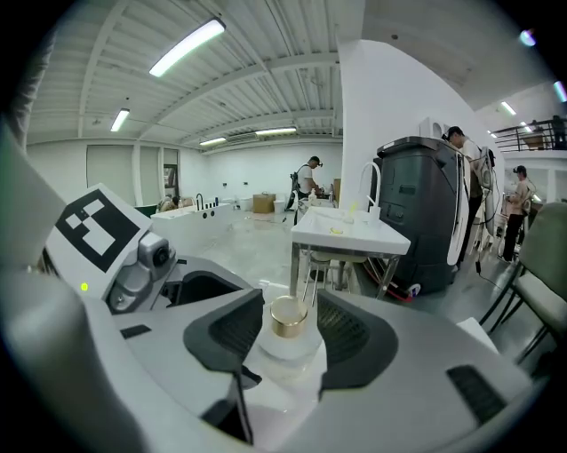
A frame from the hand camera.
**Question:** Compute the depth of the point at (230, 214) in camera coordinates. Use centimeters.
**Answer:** 299.5 centimeters

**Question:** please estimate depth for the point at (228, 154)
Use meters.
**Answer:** 4.936 meters

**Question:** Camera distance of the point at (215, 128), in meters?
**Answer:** 3.490 meters

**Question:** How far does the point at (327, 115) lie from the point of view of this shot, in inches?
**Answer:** 102.7 inches

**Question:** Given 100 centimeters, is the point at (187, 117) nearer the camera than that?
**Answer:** no

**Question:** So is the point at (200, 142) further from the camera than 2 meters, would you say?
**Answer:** yes

